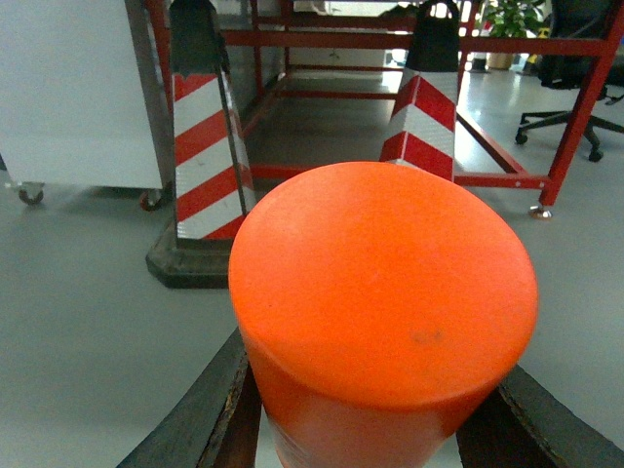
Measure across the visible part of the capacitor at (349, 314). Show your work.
True size ≈ 4.8 cm
Opposite edges: (235, 314), (537, 314)
Apparent size = 537 − 235 = 302 px
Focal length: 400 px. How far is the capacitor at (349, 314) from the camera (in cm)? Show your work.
Distance from the camera = focal length × true size / apparent size = 400 × 4.8 / 302 = 6.4 cm
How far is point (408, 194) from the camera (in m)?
0.07
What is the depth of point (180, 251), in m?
1.05
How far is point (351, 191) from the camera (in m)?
0.07
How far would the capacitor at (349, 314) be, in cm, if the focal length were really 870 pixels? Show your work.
Distance from the camera = focal length × true size / apparent size = 870 × 4.8 / 302 = 13.8 cm
